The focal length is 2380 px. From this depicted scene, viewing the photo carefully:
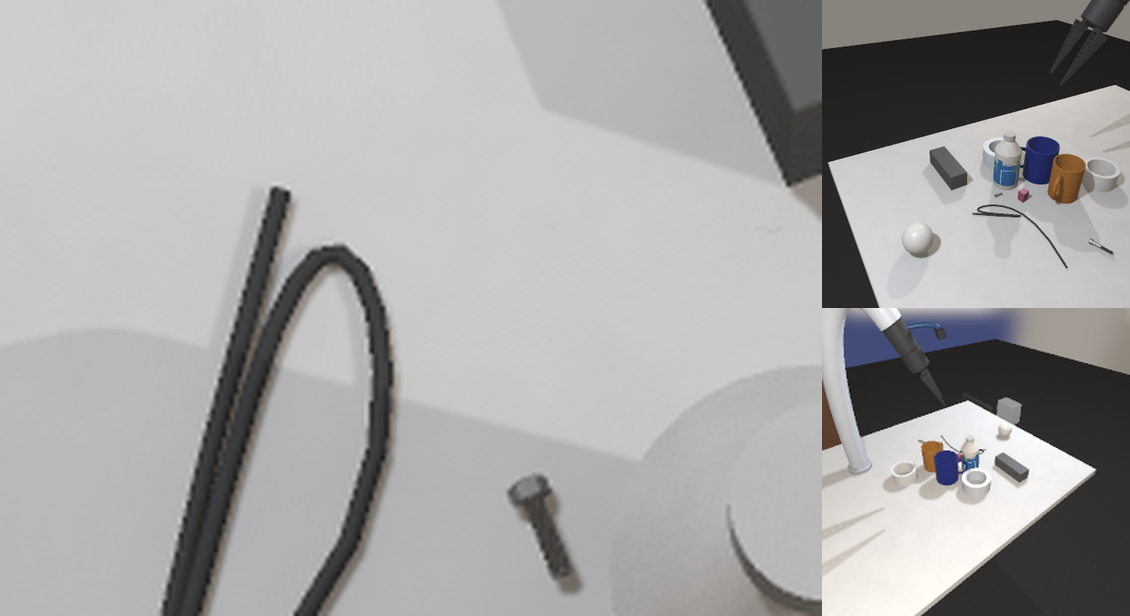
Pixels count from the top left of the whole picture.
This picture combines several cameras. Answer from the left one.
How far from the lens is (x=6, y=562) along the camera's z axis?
1.701 ft

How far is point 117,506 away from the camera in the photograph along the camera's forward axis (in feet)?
1.703

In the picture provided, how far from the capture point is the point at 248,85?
54.5cm

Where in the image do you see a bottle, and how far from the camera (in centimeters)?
(808, 602), 34.0 centimeters

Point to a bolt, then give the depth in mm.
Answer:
(541, 523), 501 mm

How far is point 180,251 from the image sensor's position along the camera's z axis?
0.535 m
